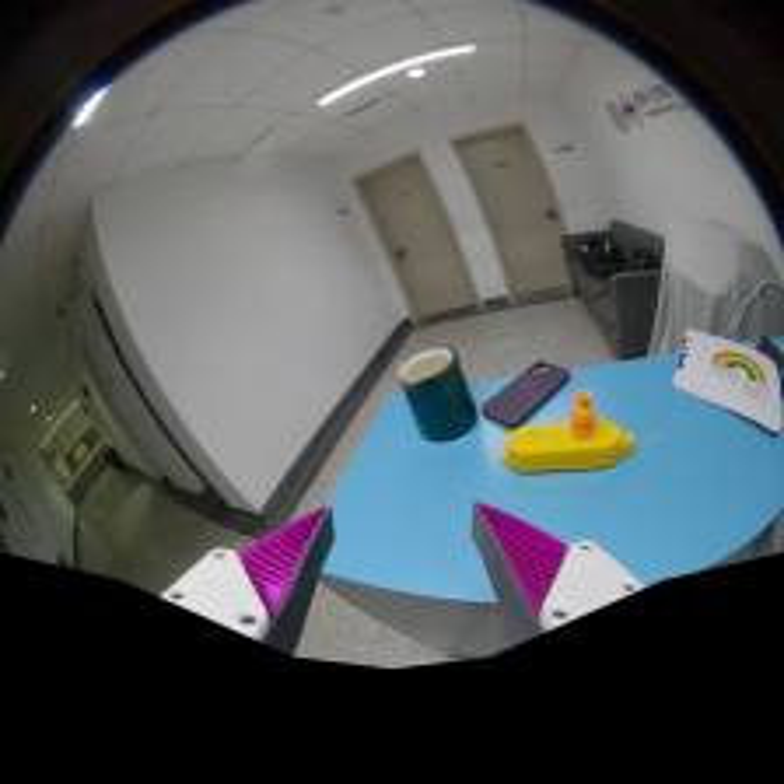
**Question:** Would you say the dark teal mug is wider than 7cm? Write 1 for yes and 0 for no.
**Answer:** 1

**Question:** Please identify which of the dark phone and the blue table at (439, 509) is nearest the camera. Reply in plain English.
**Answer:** In the depth comparison of the dark phone and the blue table, the closer one is the blue table.

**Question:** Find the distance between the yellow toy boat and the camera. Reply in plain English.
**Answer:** The depth at the yellow toy boat is 33.0cm.

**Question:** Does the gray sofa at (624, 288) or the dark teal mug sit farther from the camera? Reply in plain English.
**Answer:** Between the dark teal mug and the gray sofa, the one that lies farther from the camera is the gray sofa.

